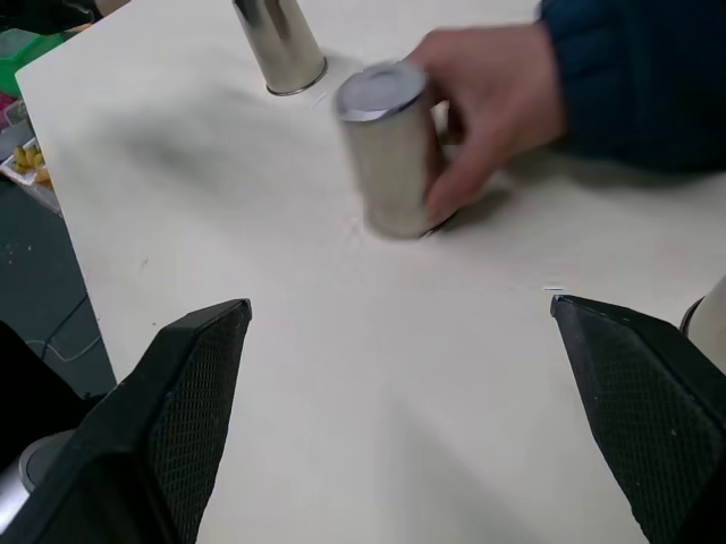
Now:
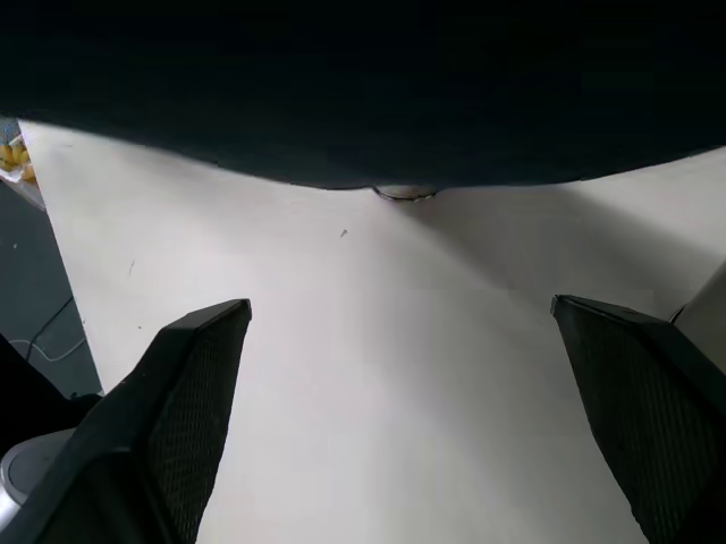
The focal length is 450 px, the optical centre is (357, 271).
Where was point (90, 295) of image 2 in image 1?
[103, 293]
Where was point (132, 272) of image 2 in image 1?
[143, 270]
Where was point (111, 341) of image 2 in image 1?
[124, 338]
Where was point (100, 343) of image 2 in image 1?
[113, 341]
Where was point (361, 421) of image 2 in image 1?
[371, 414]
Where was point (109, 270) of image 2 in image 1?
[121, 268]
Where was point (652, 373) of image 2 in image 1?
on the gripper
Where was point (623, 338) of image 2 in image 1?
on the gripper
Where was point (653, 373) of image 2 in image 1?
on the gripper
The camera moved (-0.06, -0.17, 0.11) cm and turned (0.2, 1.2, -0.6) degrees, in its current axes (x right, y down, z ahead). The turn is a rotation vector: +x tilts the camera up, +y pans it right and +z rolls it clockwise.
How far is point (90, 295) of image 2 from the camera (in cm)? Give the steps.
Same point in image 1: (103, 293)
Lens distortion: small
With the camera's turn undone = (103, 293) rotated by (-0.2, -1.2, 0.6) degrees = (90, 292)
Disparity in y = 292 - 295 = -3 px, too small to triangulate
Depth by eye ≈ 30.7 cm
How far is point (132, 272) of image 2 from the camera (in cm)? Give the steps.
Same point in image 1: (143, 270)
Lens distortion: small
With the camera's turn undone = (143, 270) rotated by (-0.2, -1.2, 0.6) degrees = (131, 269)
Disparity in y = 269 - 272 = -3 px, too small to triangulate
Depth by eye ≈ 30.8 cm
